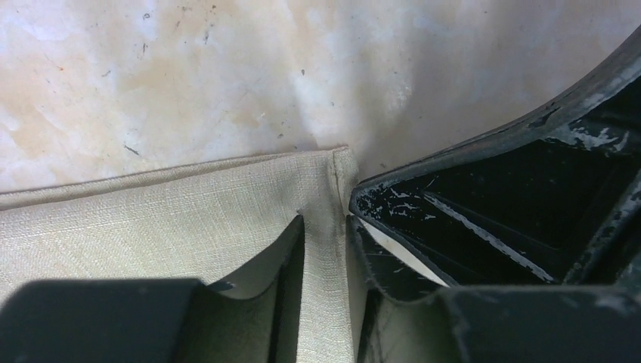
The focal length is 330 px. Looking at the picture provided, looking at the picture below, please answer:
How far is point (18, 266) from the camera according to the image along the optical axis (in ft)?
0.516

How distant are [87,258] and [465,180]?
0.173m

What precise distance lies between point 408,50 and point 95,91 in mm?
134

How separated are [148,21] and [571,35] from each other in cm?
17.6

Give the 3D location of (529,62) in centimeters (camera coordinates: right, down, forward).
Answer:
(8.7, -5.1, 13.9)

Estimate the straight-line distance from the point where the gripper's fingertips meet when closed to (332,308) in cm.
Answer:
4.8

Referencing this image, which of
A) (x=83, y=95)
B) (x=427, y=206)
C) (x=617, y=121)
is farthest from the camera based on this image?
(x=83, y=95)

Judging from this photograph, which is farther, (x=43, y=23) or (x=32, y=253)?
(x=32, y=253)

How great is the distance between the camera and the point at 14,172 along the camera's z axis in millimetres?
146

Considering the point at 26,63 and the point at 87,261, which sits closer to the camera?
the point at 26,63

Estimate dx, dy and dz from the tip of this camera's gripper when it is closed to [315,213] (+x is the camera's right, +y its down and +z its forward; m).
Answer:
(-0.005, -0.004, 0.002)

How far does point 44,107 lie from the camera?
0.139m

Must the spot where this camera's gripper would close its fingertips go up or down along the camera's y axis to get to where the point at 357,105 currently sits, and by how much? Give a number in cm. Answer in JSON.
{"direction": "up", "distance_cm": 5.2}

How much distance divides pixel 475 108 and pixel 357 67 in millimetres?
55

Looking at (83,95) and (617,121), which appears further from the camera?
(83,95)

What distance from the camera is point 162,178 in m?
0.148

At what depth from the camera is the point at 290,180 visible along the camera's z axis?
14.7cm

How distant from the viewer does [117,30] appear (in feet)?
0.432

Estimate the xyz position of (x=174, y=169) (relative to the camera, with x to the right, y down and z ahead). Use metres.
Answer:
(-0.069, -0.005, 0.147)

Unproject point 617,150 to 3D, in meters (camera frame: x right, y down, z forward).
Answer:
(0.068, -0.007, 0.075)

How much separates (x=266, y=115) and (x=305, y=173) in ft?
0.100

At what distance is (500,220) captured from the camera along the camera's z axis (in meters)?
0.103

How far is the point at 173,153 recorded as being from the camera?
0.146 meters

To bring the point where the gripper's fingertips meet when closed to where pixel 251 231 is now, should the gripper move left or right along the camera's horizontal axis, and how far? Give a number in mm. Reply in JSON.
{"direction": "left", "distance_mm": 35}

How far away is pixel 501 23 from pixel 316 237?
12.2 centimetres

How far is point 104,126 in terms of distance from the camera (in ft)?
0.464

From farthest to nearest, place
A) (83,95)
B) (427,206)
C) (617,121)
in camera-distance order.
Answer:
1. (83,95)
2. (427,206)
3. (617,121)
